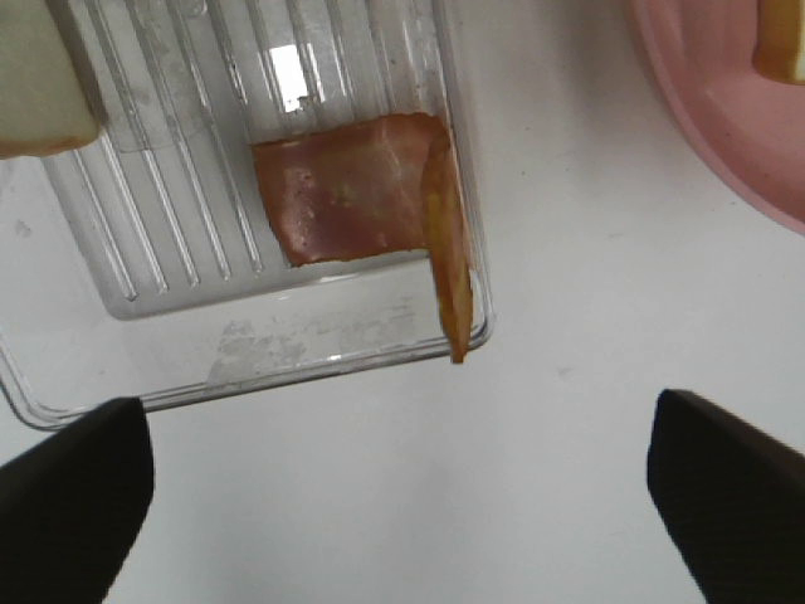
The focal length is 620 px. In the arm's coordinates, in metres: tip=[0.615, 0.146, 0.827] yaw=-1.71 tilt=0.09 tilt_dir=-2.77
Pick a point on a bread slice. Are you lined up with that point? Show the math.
Bread slice: at (45, 116)
Going straight down, the gripper lands at: (385, 255)
Gap right in the image: about -0.089 m
Gap up in the image: about 0.045 m
Image right, in the arm's axes = (cos(yaw), sin(yaw)) = (cos(-1.71), sin(-1.71)) = (-0.139, -0.990)
Image up, in the arm's axes = (-sin(yaw), cos(yaw)) = (0.990, -0.139)
Move = gap right * image right + gap up * image up = -0.089 * (-0.139, -0.990) + 0.045 * (0.990, -0.139) = (0.057, 0.082) m
New position = tip + move = (0.615, 0.146) + (0.057, 0.082) = (0.672, 0.228) m
Distance to move = sqrt(0.057^2 + 0.082^2) = 0.100 m
Lined up (within 0.02 m)? 0.100 >= 0.02, so no
